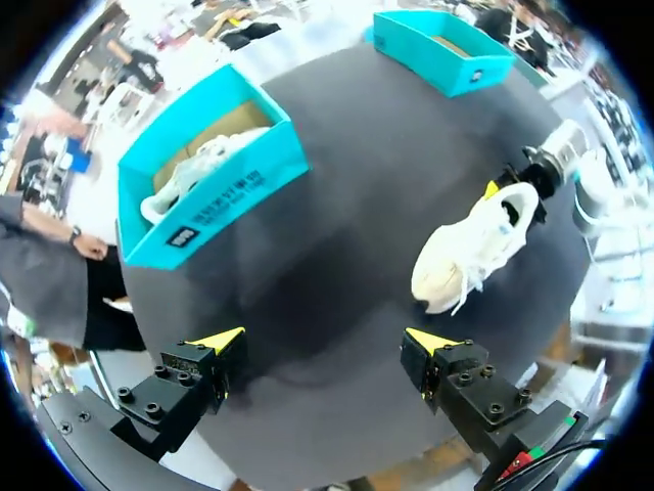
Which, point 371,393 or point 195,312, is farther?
point 195,312

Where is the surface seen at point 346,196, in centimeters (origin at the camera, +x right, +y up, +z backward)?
(3.7, 9.4, -37.3)

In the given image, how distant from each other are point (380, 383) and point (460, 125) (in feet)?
1.863

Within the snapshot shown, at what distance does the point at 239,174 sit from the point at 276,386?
0.371 meters

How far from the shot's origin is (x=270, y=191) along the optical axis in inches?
14.88

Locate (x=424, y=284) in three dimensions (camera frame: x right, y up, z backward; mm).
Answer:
(142, -50, -286)

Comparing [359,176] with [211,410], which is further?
[359,176]

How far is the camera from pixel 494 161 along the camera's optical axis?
1.141 feet

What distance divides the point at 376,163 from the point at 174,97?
2.728 feet

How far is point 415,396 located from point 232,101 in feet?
2.486

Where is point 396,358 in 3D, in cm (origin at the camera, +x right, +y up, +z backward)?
(12.3, -18.6, -32.5)

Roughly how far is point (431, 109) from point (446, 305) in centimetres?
42.4

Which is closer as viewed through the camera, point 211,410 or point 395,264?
point 211,410

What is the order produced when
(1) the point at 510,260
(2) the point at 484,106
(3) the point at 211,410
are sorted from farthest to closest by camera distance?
(2) the point at 484,106 → (1) the point at 510,260 → (3) the point at 211,410

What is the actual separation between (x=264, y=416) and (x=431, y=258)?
1.428 feet

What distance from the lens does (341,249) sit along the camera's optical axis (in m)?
0.361

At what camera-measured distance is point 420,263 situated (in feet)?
1.029

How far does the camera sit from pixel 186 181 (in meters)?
0.306

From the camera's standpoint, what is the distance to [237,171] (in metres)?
0.280

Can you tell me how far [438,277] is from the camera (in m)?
0.275

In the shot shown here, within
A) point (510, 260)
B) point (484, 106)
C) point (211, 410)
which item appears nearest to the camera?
point (211, 410)

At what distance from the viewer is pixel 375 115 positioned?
0.390 metres

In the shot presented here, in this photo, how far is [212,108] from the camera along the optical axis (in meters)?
0.390
